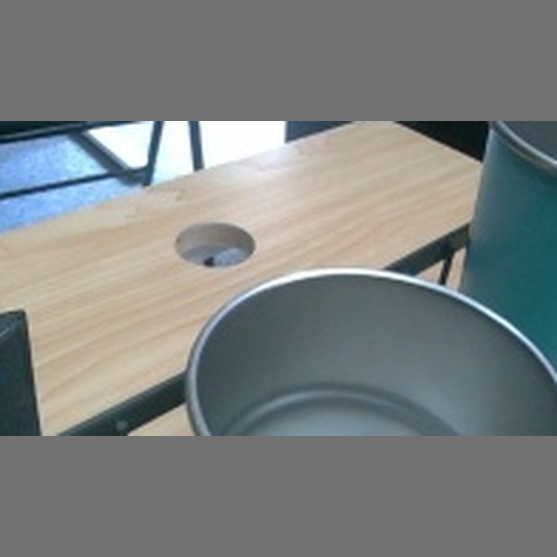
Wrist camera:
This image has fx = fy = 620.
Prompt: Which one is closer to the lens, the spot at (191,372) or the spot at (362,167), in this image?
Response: the spot at (191,372)

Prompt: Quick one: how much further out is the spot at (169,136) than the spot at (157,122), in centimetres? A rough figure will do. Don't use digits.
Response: fifty-four centimetres

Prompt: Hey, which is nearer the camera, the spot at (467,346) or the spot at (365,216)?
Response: the spot at (467,346)

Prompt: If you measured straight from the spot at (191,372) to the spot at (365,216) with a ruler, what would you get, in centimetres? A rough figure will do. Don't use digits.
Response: thirty-three centimetres

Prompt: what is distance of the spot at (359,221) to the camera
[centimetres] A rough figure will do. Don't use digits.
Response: forty-three centimetres

